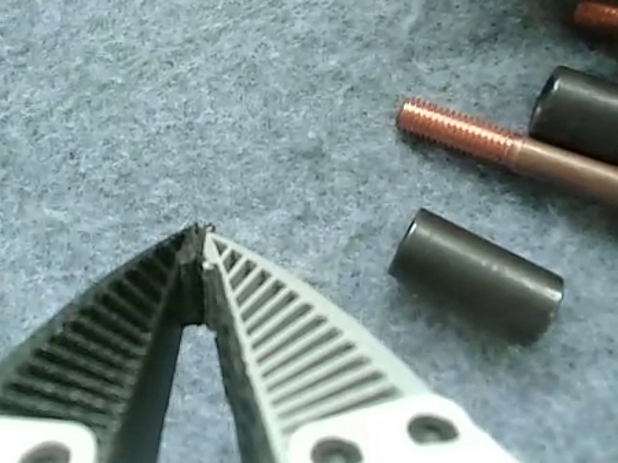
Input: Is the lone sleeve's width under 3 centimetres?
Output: Yes.
